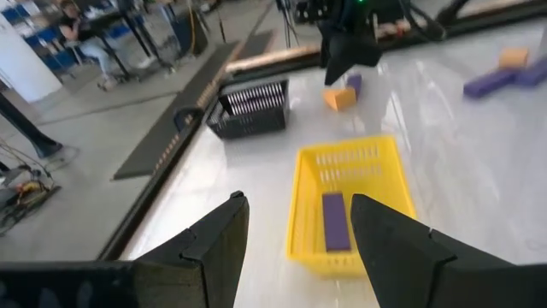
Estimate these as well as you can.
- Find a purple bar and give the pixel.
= (335, 222)
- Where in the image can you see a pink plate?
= pink plate not visible
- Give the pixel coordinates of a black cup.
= not in the image
